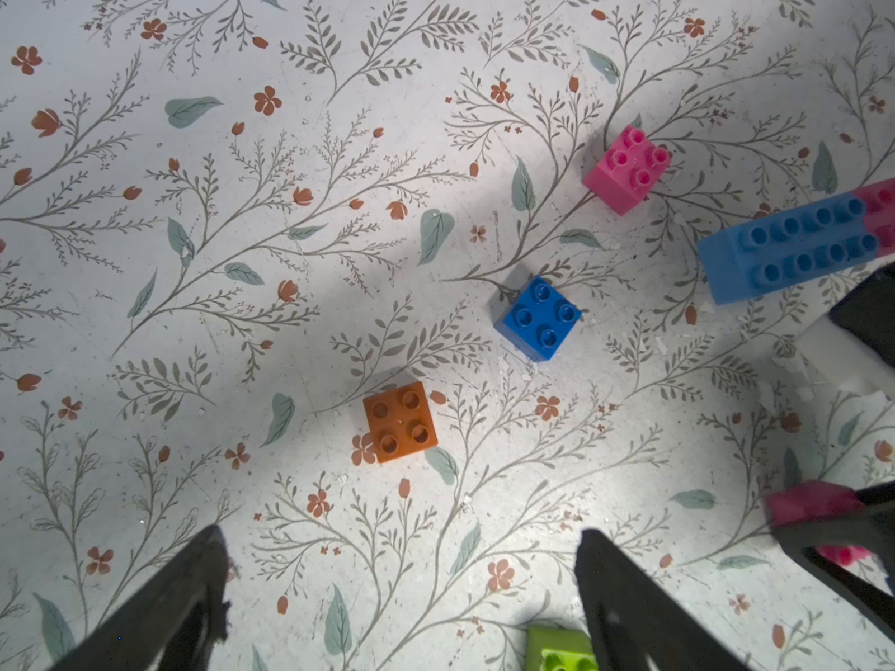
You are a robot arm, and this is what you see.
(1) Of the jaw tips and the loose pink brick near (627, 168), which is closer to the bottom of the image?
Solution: the jaw tips
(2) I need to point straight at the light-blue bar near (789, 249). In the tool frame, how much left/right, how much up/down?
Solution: right: 16.8 cm, up: 4.4 cm
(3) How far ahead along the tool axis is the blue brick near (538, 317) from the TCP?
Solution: about 11.9 cm
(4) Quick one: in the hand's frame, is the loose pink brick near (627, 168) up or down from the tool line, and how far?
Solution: up: 7.1 cm
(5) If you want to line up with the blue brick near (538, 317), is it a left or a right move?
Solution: right
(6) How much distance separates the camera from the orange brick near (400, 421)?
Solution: about 18.9 cm
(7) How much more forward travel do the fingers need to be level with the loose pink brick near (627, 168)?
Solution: about 16.6 cm
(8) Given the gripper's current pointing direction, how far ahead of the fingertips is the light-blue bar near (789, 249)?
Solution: about 10.4 cm
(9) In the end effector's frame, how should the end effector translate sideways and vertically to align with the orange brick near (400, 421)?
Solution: left: 0.6 cm, down: 3.4 cm
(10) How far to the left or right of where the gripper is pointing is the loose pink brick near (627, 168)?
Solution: right: 12.1 cm
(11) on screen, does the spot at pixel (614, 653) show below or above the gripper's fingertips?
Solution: below
